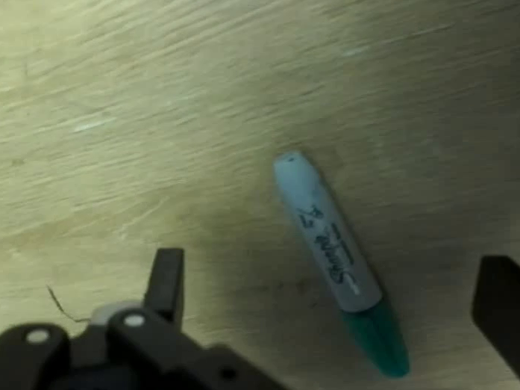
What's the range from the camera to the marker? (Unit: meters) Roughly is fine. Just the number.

0.26

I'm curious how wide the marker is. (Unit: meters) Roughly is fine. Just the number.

0.02

